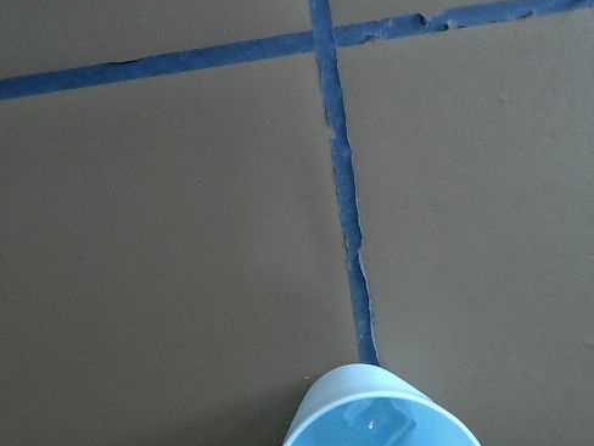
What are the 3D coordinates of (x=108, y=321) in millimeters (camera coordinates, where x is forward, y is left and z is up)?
(270, 91, -47)

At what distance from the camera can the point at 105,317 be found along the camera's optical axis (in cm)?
27.0

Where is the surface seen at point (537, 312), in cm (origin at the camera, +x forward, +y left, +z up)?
(26.8, -11.5, -4.3)

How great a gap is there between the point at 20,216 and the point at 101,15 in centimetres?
10.4

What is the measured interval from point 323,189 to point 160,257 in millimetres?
85

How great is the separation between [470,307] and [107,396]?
0.591 ft

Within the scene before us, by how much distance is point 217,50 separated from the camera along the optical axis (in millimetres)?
270

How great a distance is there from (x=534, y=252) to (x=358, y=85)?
115mm

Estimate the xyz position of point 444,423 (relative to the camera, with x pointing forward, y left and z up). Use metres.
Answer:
(0.202, -0.054, -0.073)

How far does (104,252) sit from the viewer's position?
0.888 ft

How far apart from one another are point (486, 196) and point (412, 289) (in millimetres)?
56

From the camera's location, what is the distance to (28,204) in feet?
0.889

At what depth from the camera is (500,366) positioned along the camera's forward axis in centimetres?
26.8

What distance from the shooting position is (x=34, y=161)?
27.1 cm

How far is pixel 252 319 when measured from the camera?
0.269m

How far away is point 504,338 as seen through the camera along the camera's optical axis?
26.8 cm

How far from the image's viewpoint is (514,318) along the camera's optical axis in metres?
0.268

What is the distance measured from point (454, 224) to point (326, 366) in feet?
0.299
